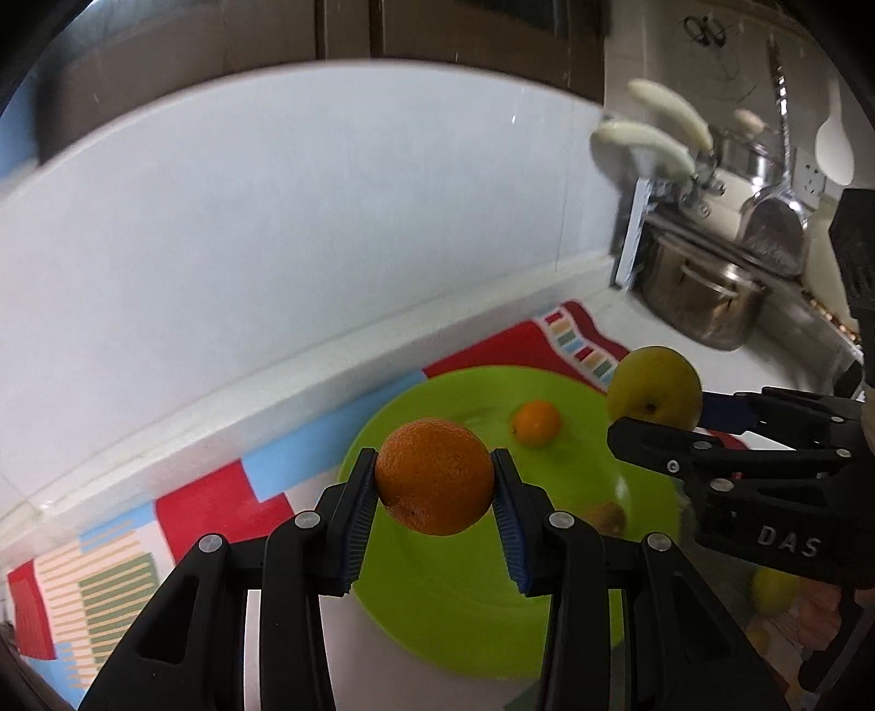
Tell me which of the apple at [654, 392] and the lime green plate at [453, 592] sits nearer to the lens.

The apple.

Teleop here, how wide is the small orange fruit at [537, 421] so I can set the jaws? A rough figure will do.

Approx. 0.04 m.

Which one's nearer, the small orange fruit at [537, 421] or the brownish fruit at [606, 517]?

The brownish fruit.

